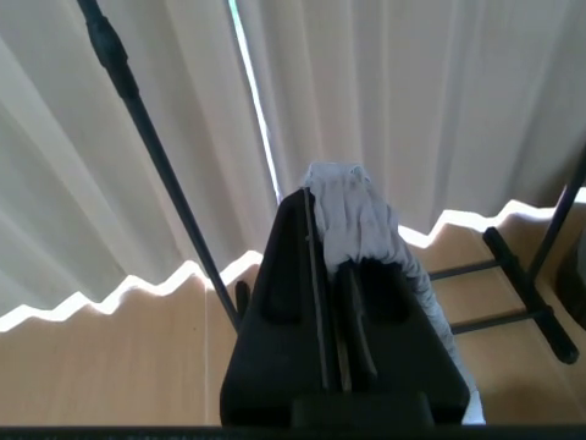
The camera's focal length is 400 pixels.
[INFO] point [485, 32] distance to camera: 0.782 metres
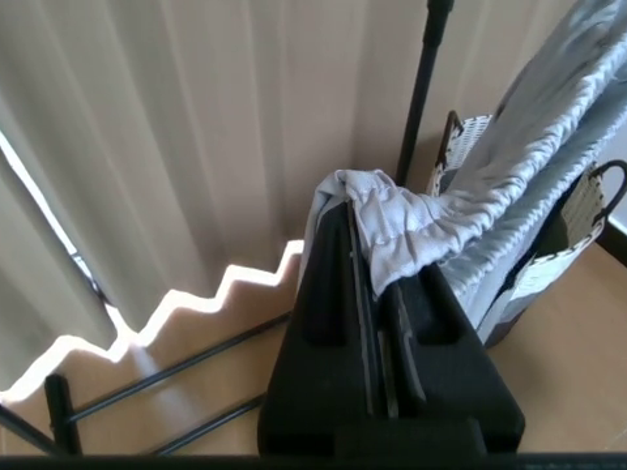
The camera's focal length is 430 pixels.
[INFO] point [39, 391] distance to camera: 0.981 metres
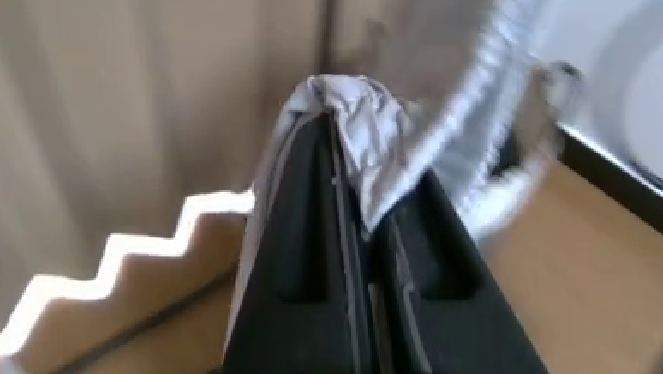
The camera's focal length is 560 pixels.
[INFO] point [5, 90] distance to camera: 0.753 metres
